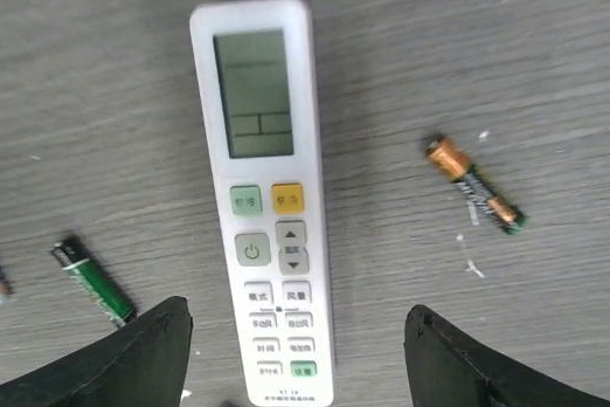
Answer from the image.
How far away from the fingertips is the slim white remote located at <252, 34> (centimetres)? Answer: 8.3
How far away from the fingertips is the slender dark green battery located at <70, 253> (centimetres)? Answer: 10.8
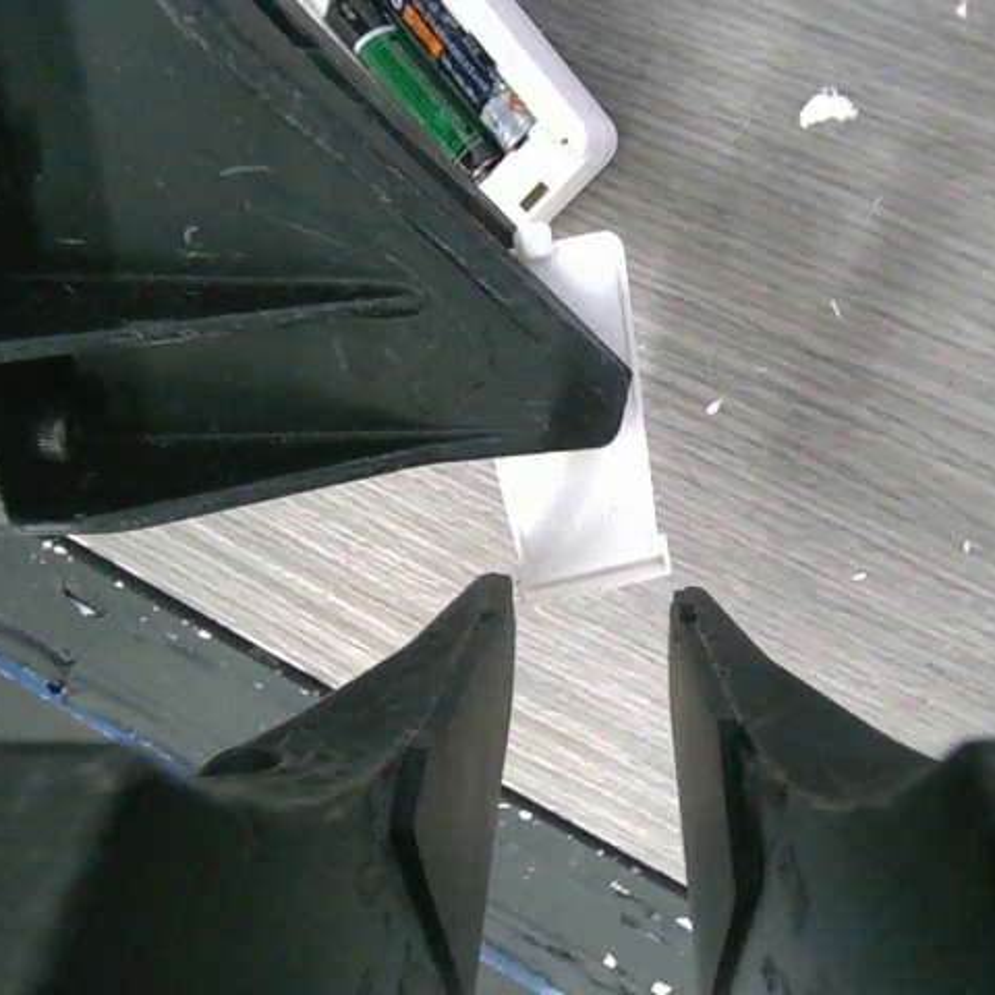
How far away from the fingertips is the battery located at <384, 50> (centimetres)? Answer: 11.4
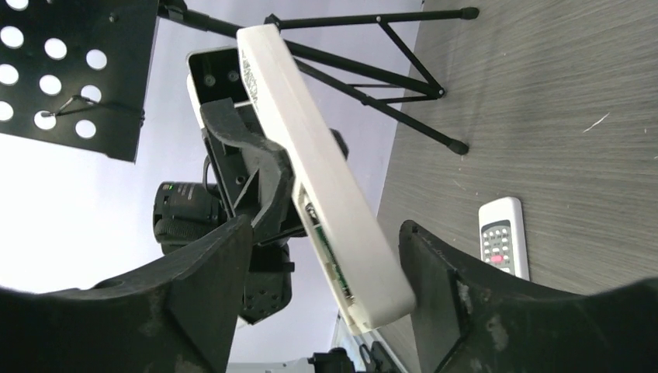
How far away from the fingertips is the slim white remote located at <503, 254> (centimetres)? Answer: 28.7
